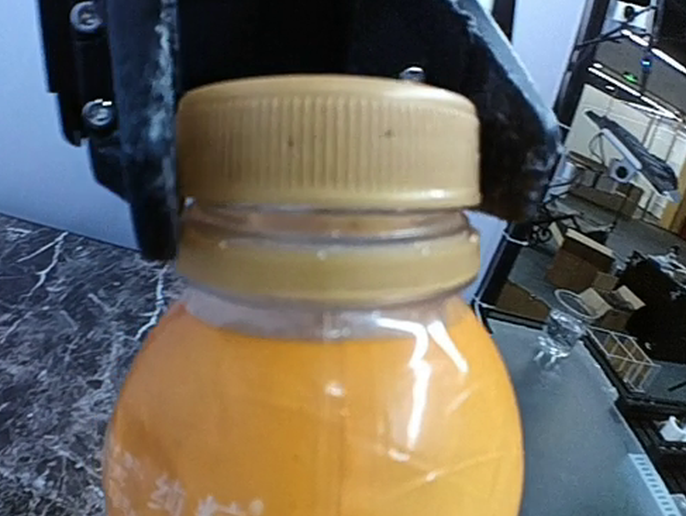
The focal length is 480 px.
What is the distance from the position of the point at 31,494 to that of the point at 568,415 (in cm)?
67.7

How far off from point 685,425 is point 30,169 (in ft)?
3.997

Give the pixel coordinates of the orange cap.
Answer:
(328, 143)

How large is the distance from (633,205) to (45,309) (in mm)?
5019

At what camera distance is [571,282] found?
3.416m

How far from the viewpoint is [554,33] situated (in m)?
0.650

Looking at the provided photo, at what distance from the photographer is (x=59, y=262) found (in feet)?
1.916

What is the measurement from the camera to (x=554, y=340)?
0.794m

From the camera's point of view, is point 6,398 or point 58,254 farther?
point 58,254

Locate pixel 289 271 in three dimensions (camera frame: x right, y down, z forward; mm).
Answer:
(-5, 1, 49)

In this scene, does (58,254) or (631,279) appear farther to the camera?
(631,279)

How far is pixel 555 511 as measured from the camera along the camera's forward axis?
462 mm

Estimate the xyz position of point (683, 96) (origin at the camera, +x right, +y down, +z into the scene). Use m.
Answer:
(3.640, -1.642, 4.052)

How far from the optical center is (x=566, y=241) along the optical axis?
11.195ft

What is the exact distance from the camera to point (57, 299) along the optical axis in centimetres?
51.3

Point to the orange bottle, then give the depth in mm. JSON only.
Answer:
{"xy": [314, 446], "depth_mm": 52}

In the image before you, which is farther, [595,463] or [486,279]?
[486,279]

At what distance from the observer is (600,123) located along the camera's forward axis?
2.125 feet

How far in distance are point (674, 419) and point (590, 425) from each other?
206 millimetres
